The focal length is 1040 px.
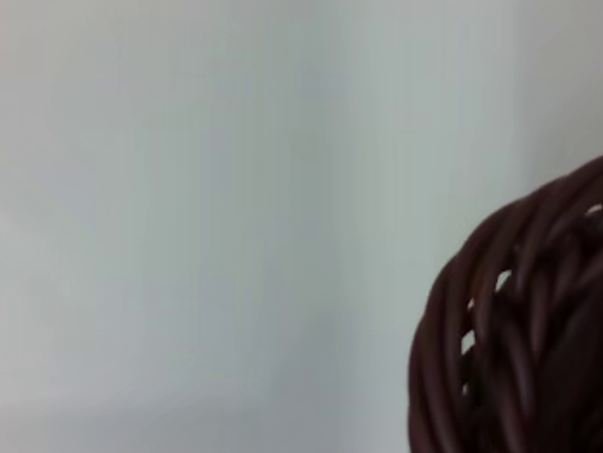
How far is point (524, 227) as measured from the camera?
0.487 ft

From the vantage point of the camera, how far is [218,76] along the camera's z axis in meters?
0.26

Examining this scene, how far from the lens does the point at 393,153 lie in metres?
0.25

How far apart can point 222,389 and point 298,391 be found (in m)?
0.02

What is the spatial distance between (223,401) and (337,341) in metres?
0.03

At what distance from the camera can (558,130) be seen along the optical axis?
0.25 metres

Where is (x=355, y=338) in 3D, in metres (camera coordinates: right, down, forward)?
(0.013, 0.026, 0.247)

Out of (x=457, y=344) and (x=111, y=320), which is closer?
(x=457, y=344)

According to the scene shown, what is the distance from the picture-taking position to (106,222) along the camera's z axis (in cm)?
25.8

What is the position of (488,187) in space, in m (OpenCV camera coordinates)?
(0.044, -0.009, 0.248)

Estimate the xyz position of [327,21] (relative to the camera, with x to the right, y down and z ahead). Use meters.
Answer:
(0.006, -0.051, 0.258)

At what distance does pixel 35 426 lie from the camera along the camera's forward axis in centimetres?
25.4

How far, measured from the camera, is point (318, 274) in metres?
0.25

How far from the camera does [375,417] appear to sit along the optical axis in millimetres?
244

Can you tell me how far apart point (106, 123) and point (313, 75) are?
0.05m

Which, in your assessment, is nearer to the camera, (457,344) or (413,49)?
(457,344)

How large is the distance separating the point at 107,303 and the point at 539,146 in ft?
0.36

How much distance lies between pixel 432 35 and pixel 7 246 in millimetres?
116

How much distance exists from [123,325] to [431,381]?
0.401ft

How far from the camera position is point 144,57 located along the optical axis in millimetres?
262

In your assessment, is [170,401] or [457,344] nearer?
[457,344]
